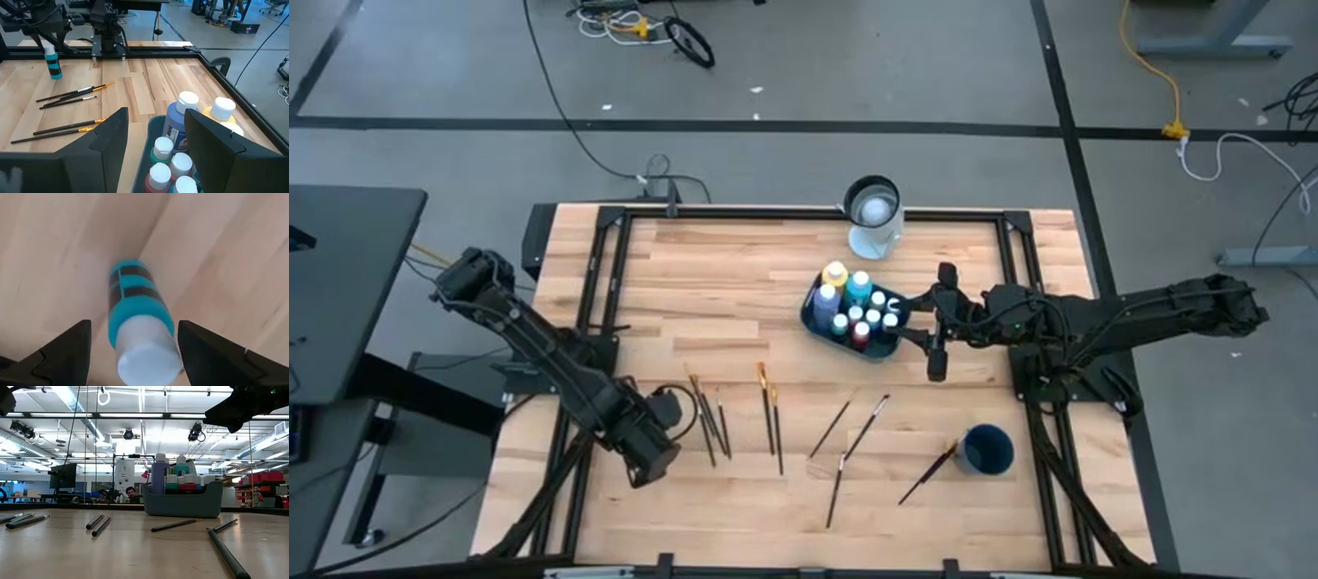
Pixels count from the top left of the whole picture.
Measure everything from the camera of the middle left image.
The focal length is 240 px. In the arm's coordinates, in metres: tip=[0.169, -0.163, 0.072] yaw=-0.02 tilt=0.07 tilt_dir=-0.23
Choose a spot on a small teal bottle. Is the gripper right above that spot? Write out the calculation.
Small teal bottle: at (134, 300)
Where the gripper would land: (136, 332)
Gap right in the image ≈ 0.002 m
Gap up in the image ≈ 0.006 m
Image right, in the arm's axes = (cos(yaw), sin(yaw)) = (cos(-0.02), sin(-0.02)) = (1.000, -0.020)
Image up, in the arm's axes = (-sin(yaw), cos(yaw)) = (0.020, 1.000)
Move = gap right × image right + gap up × image up = 0.002 × (1.000, -0.020) + 0.006 × (0.020, 1.000) = (0.002, 0.006) m
Target = tip + move = (0.169, -0.163) + (0.002, 0.006) = (0.171, -0.157) m
Length of the move = √(0.002² + 0.006²) = 0.006 m
Lined up (within 0.02 m)? 0.006 < 0.02, so yes
